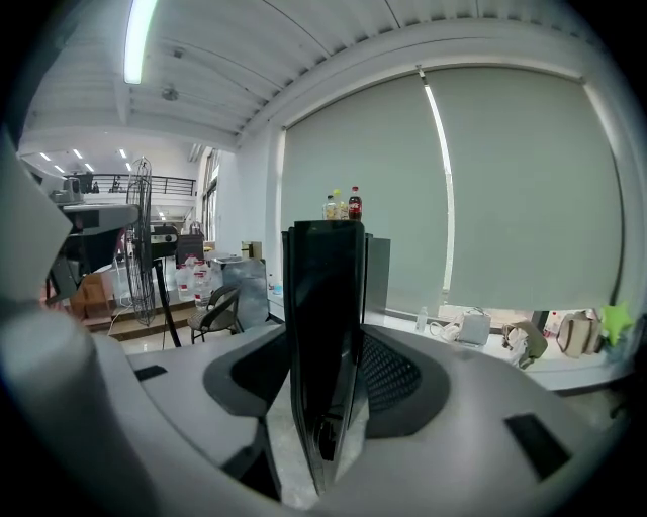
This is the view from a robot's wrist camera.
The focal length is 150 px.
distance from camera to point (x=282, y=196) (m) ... 1.86
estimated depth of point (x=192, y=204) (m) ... 5.09
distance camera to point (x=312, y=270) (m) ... 0.08
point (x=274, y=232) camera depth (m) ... 1.86
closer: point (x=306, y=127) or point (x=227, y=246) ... point (x=306, y=127)
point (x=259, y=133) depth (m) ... 1.82
